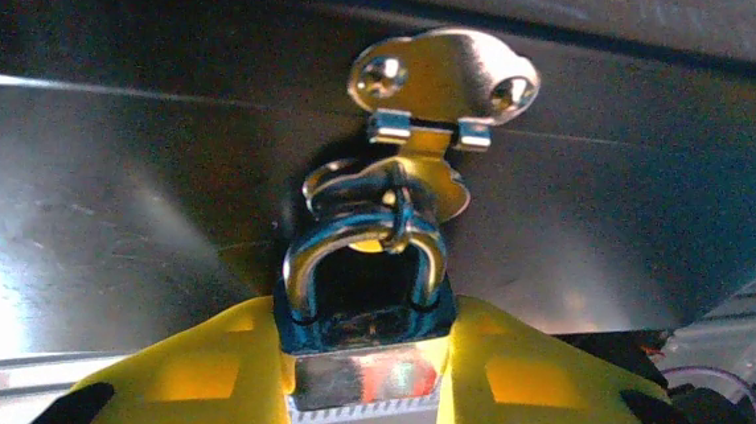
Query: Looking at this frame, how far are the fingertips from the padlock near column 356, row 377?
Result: About 0.8 cm
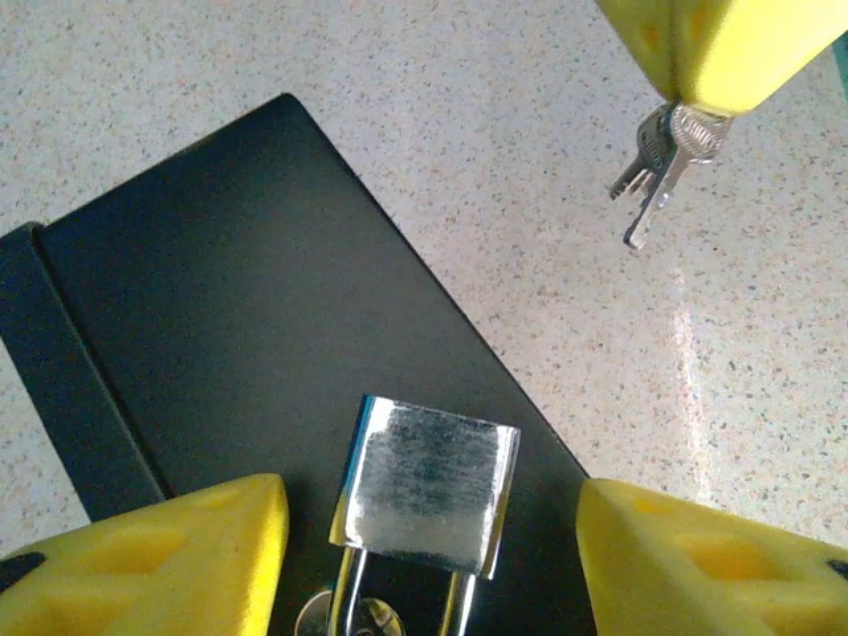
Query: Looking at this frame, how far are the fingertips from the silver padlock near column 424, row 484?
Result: About 1.3 cm
